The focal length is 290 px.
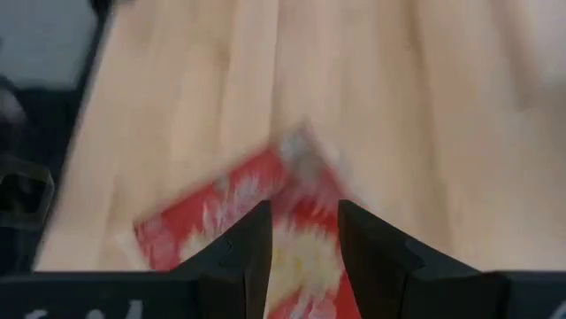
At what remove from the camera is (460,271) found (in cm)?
5.7

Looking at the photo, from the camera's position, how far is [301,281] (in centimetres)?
20.1

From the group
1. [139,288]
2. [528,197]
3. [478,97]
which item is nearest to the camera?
[139,288]

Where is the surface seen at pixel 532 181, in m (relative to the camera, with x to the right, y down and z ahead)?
(0.203, 0.017, 0.228)

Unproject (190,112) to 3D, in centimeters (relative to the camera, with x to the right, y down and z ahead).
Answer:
(-9.1, -4.7, 28.7)

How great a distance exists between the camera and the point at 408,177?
0.789 feet

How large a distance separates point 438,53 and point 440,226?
0.169 metres

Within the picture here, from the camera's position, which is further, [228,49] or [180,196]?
[228,49]

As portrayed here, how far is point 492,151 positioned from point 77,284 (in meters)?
0.290

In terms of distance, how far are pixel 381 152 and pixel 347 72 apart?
0.297 ft

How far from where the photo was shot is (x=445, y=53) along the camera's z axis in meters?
0.279

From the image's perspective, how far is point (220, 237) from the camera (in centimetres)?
7.3

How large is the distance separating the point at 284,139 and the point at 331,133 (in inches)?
1.70

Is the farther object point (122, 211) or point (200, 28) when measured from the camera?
point (200, 28)

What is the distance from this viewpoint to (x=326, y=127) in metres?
0.265

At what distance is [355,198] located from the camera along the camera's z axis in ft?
0.782

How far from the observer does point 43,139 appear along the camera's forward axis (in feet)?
0.922
